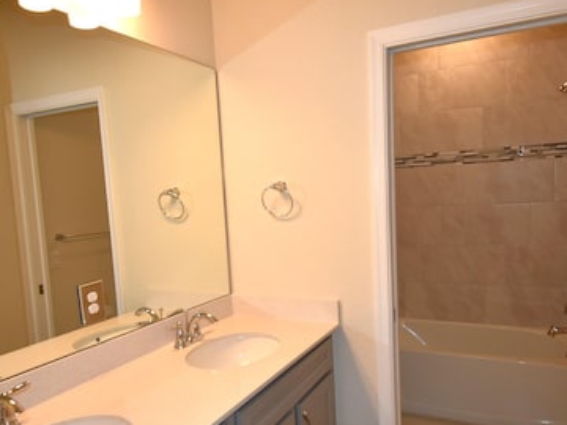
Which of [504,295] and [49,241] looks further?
[504,295]

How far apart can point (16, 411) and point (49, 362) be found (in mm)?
193

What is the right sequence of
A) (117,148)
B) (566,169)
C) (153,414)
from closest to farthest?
(153,414), (117,148), (566,169)

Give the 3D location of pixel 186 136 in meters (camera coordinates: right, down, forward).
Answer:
(-0.44, -0.34, 2.00)

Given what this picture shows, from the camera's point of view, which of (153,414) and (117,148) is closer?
(153,414)

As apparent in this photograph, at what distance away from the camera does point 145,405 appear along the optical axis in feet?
4.01

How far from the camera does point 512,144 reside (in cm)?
293

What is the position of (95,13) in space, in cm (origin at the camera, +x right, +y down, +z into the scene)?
(-64, -68, 155)

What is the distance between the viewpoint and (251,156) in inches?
80.4

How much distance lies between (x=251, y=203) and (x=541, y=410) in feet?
6.67

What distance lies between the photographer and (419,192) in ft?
10.7

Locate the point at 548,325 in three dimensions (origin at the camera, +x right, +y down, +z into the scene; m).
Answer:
(1.84, 0.78, 2.84)

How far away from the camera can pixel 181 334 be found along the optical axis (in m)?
1.75

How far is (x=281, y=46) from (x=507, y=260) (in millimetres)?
2194

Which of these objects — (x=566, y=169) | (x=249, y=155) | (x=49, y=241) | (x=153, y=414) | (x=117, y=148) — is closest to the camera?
(x=153, y=414)

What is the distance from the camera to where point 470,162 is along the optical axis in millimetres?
3074

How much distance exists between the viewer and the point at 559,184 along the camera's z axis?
279 centimetres

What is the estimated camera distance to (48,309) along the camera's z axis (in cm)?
140

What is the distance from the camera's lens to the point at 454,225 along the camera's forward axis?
3.15 meters

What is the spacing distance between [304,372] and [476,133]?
7.43ft

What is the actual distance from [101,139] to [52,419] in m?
0.97

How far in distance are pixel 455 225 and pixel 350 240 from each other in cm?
165

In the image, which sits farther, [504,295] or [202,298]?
[504,295]
